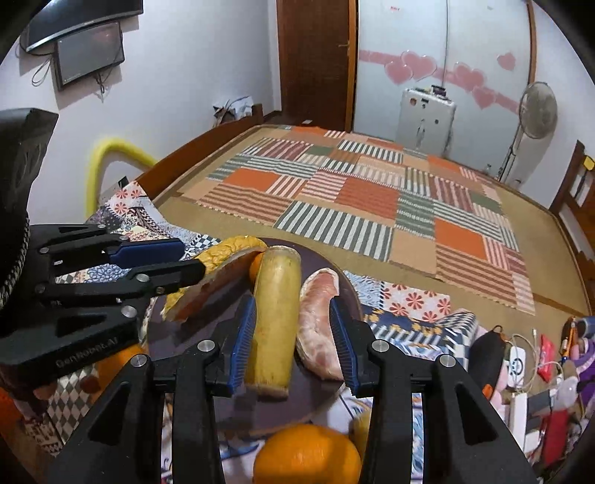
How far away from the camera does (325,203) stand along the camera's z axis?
2.102 feet

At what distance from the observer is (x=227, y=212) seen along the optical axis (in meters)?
0.630

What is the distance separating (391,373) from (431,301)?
17.40 inches

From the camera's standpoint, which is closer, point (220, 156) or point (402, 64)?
point (220, 156)

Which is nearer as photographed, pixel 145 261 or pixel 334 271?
pixel 145 261

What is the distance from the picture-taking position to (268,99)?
226.7 centimetres

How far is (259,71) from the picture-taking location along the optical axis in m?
1.899

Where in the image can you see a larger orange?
(309,456)

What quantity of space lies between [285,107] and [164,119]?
1.675 meters

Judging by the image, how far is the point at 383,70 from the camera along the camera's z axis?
1.283 metres

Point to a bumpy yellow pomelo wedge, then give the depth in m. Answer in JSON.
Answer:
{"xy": [219, 260], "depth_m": 0.178}

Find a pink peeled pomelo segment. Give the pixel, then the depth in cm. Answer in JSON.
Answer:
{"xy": [317, 328], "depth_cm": 16.5}

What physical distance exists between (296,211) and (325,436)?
55.9 cm

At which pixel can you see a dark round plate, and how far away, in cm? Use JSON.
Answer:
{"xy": [238, 408], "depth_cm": 13.8}

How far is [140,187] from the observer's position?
24.01 inches

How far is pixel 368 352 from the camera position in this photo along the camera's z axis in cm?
7.5

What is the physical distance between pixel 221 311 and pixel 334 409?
0.445 feet

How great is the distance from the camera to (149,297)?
101 mm

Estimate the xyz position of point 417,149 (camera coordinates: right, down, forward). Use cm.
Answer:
(86.9, -67.1, 130.2)

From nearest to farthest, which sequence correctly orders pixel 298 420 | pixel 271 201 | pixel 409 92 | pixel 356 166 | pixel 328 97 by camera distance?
pixel 298 420, pixel 271 201, pixel 356 166, pixel 409 92, pixel 328 97

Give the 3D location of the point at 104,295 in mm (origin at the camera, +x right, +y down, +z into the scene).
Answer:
(-86, 22, 79)
